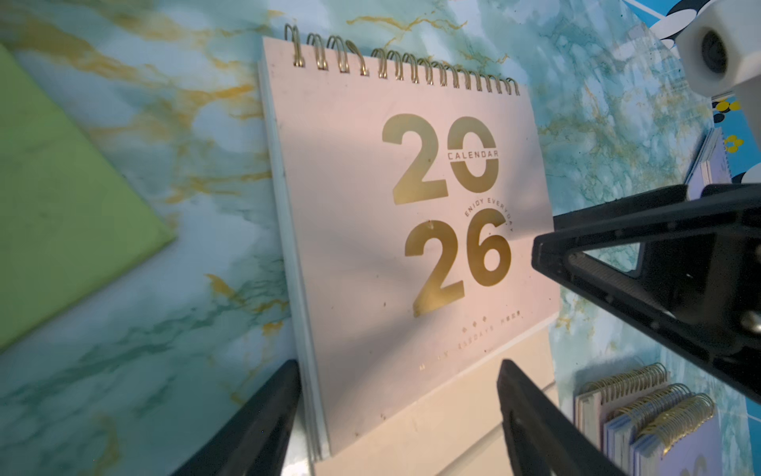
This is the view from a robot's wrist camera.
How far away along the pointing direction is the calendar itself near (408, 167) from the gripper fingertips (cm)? 5.4
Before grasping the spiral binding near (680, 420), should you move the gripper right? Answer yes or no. Yes.
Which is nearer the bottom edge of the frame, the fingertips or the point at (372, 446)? The point at (372, 446).
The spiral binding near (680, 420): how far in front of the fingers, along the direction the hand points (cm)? 4.9
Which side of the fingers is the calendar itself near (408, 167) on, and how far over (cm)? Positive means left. -0.7
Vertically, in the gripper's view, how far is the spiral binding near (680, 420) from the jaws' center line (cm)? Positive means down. 12.0
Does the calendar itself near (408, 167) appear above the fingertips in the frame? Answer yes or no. Yes.
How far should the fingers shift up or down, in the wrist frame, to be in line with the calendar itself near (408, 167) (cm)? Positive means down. -5.5
